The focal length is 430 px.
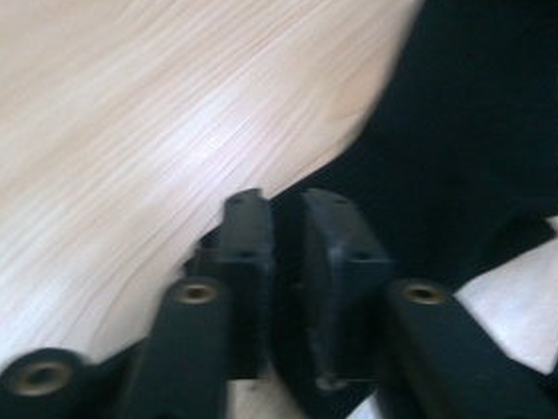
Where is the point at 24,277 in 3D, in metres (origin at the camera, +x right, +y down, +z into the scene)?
(-0.093, 0.025, 0.150)

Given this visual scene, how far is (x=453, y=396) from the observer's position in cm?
5.4

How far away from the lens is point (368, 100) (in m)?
0.219

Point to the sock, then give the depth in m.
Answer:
[467, 124], 0.215 m

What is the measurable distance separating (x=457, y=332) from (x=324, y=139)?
5.72 inches

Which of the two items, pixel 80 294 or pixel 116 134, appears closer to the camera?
pixel 80 294

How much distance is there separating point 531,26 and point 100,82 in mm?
240

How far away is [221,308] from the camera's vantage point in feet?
0.221

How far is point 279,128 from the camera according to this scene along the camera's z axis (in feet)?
0.663

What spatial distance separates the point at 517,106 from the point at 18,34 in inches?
10.05

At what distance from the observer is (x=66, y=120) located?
0.187m

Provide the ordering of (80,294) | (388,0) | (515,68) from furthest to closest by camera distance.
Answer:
(388,0)
(515,68)
(80,294)

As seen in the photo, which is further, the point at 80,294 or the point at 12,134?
the point at 12,134

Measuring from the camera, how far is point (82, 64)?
0.205 metres

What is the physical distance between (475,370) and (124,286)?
0.416ft

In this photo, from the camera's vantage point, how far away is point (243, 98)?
208 mm

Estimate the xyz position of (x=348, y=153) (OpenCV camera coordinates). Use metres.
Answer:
(0.031, -0.025, 0.198)

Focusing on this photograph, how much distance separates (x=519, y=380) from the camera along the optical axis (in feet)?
0.186
